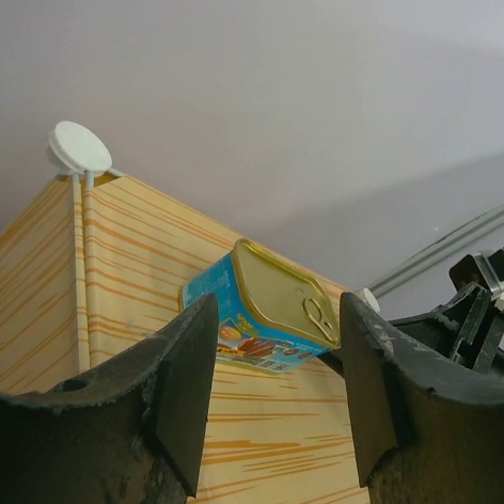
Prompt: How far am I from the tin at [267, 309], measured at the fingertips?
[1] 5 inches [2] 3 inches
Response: [2]

